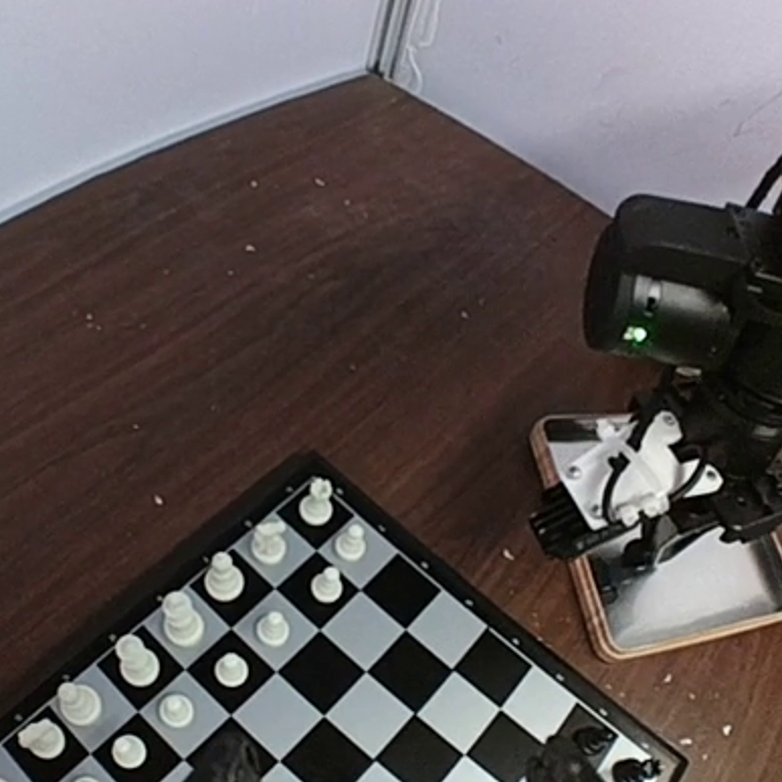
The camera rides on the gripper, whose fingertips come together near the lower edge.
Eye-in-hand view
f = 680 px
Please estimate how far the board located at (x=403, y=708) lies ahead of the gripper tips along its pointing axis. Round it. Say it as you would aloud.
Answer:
sixteen centimetres
